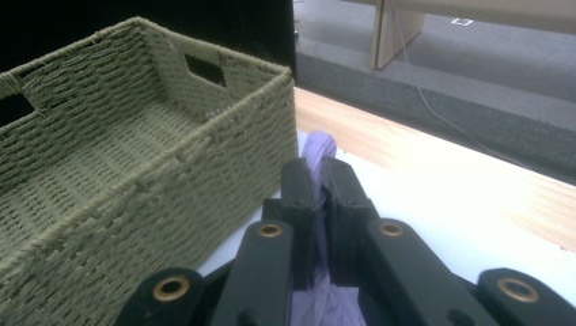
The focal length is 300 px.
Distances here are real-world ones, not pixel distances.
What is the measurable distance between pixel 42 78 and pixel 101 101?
0.063 m

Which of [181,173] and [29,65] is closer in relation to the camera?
[181,173]

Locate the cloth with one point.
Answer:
[319, 152]

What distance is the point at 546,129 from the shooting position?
1206 millimetres

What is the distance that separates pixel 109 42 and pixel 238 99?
0.599ft

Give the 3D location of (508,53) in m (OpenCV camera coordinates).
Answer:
(1.219, -0.602, 1.614)

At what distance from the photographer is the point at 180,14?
99.6cm

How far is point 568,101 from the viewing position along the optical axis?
130.4 cm

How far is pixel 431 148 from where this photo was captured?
1.145 feet

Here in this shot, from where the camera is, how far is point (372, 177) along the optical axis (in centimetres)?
30.6

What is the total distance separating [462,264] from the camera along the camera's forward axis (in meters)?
0.235

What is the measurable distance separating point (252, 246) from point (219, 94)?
29.8cm

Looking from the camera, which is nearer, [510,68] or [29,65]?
[29,65]

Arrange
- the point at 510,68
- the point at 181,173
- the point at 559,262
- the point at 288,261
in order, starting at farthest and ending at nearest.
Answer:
the point at 510,68 > the point at 559,262 > the point at 181,173 > the point at 288,261

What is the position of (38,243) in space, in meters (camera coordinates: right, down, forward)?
(-0.125, 0.041, 0.147)

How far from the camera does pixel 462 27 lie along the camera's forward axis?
1.876m

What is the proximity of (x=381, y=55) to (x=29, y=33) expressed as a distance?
4.800ft

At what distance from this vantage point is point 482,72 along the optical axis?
4.998ft
